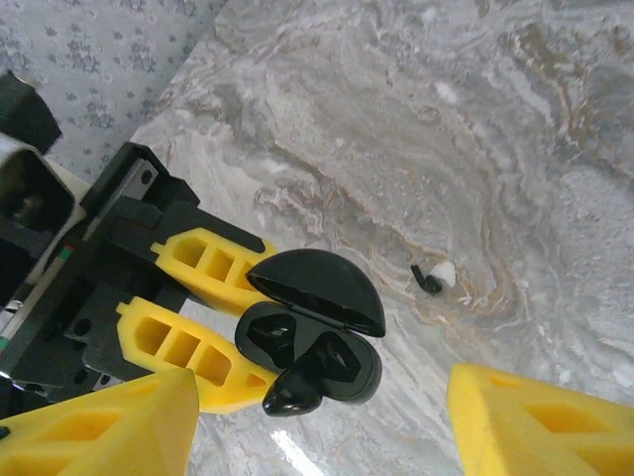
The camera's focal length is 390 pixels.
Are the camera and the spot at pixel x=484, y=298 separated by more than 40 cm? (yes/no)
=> no
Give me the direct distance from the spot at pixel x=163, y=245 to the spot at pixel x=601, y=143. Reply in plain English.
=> My estimate is 32.0 cm.
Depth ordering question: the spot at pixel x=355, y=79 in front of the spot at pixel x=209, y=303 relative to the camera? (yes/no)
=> no
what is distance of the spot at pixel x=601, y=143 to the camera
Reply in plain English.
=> Depth: 29.1 cm.
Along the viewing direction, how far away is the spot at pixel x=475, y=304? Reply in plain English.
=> Its depth is about 29.0 cm.
